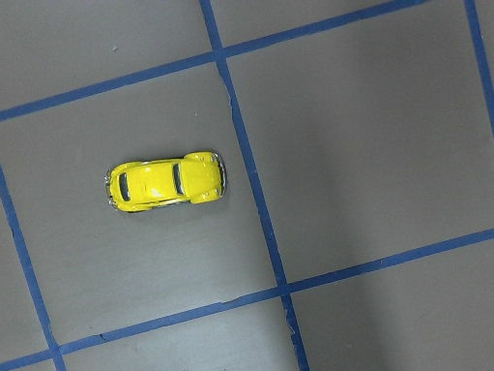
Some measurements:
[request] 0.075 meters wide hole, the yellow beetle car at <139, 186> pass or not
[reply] yep
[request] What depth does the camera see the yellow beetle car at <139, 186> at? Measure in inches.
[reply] 15.0 inches
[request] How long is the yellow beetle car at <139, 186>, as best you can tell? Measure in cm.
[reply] 10.5 centimeters
